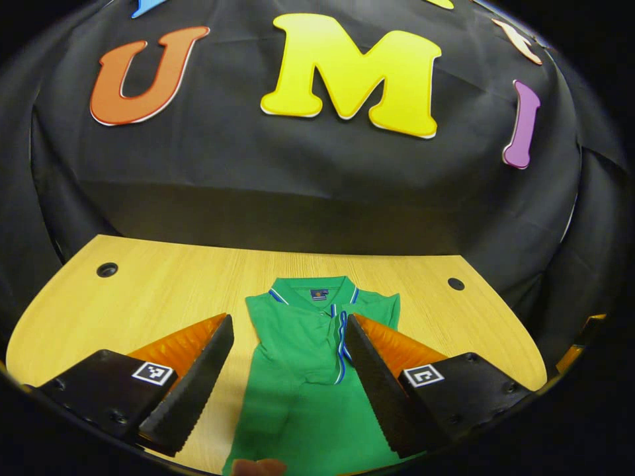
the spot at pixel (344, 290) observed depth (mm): 421
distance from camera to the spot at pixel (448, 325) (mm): 380
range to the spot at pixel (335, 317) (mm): 351
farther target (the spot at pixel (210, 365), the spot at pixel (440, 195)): spot at pixel (440, 195)
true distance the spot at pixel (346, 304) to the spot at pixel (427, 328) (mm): 192
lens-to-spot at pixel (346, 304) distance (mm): 385
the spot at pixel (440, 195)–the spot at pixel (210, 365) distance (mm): 566
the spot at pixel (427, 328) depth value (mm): 364
